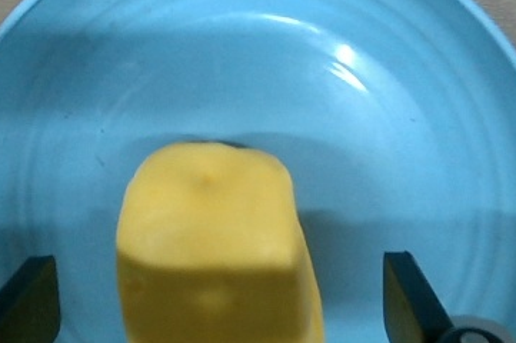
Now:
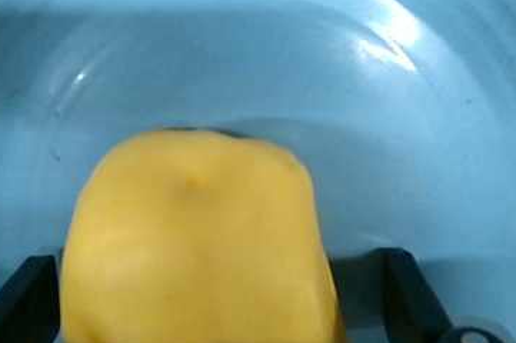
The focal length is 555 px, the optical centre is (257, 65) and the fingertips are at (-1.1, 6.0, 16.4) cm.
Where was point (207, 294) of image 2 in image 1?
[217, 254]
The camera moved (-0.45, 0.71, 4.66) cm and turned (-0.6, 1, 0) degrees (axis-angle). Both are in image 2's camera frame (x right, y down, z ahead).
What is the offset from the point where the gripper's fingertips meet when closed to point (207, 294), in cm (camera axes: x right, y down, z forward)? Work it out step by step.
Match in image 1: (217, 254)
Lens distortion: small
Corrected for the turn = (217, 254) rotated by (0.6, -1, 0) degrees = (207, 248)
Parallax in y = 248 - 294 = -46 px
Pixels from centre = 248 - 65 = 183 px
Depth = (focal length * move down - pixels from centre * move ahead) / parallax = (555 * 0.71 - 183 * 4.66) / (-46) = (394.05 - 852.78) / (-46) = -458.73 / (-46) = 10.0 cm
Right of the camera = (x - centre x) * depth / focal length = (207 - 257) * 10.0 / 555 = -0.9 cm
Down from the camera = (y - centre y) * depth / focal length = (294 - 65) * 10.0 / 555 = 4.1 cm
Offset = (right, down, depth) - fingertips = (-0.9, 4.1, 10.0) - (-1.1, 6.0, 16.4) = (0.2, -1.9, -6.4) cm
Between the fingers? no
